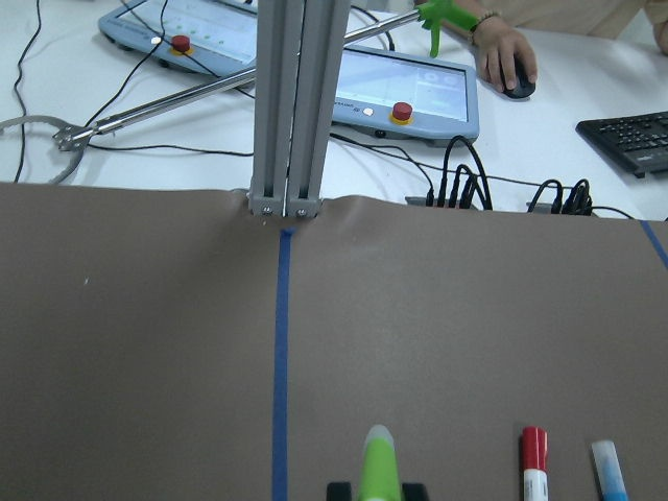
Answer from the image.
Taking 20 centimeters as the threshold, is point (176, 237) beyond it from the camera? Yes.
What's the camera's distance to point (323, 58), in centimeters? 35.2 centimeters.
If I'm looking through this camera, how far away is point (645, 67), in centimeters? 104.0 centimeters.
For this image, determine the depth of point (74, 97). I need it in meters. 0.720 meters.
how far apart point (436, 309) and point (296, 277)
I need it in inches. 5.0 inches.
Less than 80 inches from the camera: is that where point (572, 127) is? Yes.
